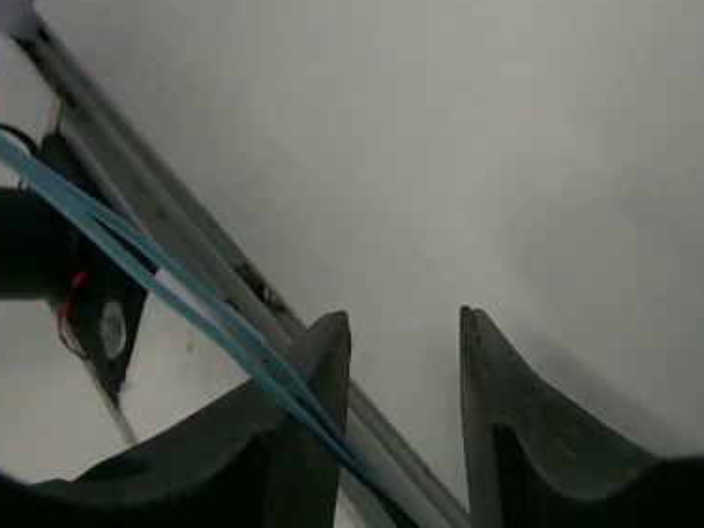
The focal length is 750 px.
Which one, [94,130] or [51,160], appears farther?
[51,160]

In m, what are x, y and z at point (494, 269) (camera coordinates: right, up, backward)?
(0.037, -0.001, -0.191)

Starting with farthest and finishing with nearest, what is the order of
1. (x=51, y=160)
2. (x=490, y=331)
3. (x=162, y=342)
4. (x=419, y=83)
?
1. (x=51, y=160)
2. (x=162, y=342)
3. (x=419, y=83)
4. (x=490, y=331)

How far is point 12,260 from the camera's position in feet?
1.31

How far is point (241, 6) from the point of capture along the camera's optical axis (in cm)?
31.0

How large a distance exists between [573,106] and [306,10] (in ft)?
0.43

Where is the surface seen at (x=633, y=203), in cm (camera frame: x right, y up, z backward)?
(6.2, 1.3, -15.8)

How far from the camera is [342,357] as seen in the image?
134 millimetres

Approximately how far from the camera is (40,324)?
52.4 cm

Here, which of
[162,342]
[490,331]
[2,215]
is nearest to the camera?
[490,331]

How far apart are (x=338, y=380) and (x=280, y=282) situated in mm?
151

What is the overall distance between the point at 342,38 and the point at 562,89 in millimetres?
100

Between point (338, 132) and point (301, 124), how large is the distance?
24mm

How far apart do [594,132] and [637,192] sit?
19 millimetres

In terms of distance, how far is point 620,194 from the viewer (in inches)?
6.32

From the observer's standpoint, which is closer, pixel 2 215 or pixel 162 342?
pixel 162 342

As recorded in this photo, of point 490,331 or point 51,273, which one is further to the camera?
point 51,273

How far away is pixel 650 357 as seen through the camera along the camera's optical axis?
154mm

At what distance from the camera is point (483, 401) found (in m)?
0.10

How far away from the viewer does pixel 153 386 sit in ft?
1.18

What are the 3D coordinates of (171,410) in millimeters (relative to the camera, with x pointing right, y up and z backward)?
(-79, -64, -340)

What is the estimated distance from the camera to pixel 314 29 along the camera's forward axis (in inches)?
10.40

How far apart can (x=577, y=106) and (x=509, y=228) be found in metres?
0.04
